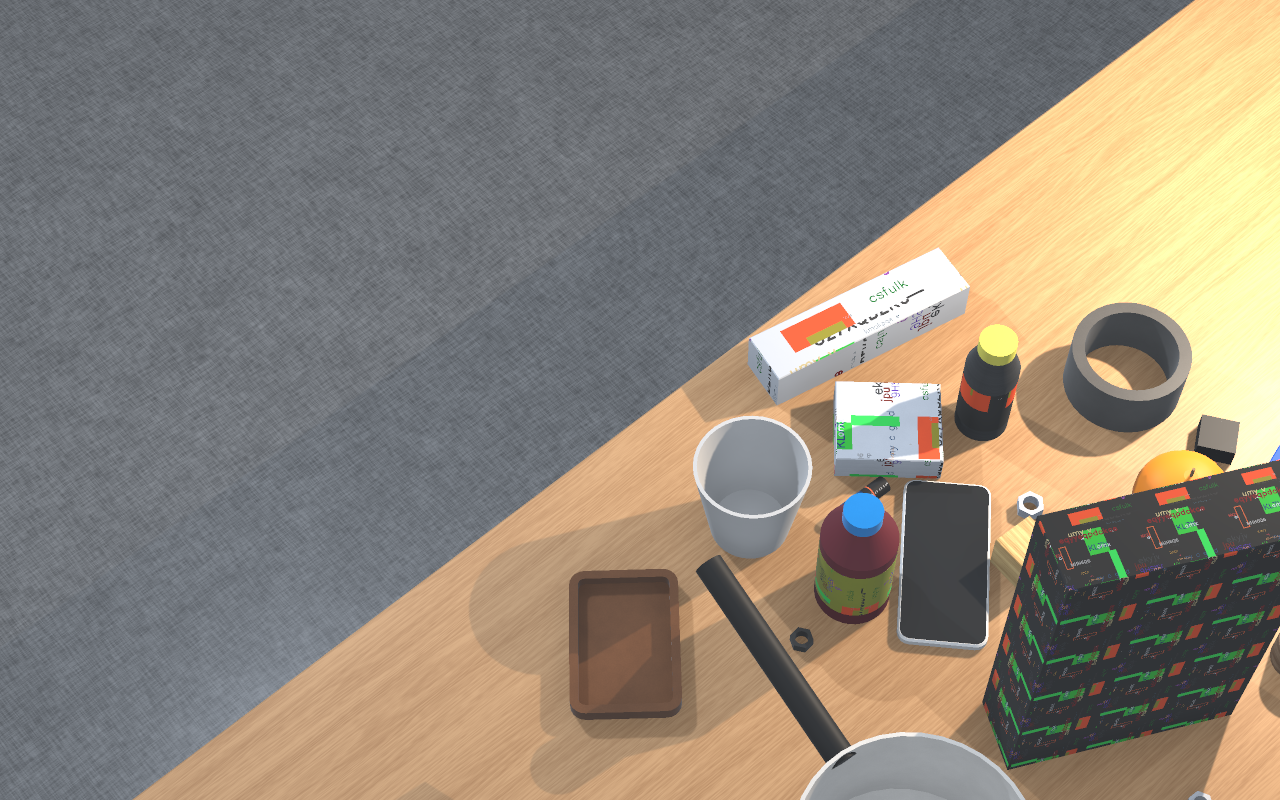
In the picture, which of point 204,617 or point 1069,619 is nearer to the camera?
point 1069,619

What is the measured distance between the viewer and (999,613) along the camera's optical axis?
62.88 inches

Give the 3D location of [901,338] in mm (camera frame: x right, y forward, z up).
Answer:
(219, 1724, 52)

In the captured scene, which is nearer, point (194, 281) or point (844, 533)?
point (844, 533)

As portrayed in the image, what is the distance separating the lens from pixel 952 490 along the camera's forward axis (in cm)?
164.7

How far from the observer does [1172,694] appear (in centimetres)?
148.0

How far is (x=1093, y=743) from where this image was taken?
1.525m

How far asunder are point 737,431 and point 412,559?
1.145 meters

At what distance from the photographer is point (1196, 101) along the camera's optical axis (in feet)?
6.137

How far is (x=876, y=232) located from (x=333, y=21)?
0.913m

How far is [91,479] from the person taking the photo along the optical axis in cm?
274.2

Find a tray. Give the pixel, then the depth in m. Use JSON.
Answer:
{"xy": [624, 644], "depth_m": 1.585}

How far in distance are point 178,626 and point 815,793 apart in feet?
4.512

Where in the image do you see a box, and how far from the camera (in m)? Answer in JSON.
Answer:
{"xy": [1138, 615], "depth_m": 1.343}

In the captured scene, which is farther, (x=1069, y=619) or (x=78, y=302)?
(x=78, y=302)

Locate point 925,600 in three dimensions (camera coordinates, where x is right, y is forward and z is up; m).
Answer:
(0.221, 1.595, -0.155)

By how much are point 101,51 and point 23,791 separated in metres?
1.201

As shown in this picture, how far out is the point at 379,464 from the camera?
274.6 cm

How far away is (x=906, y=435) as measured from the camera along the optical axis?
5.423 feet
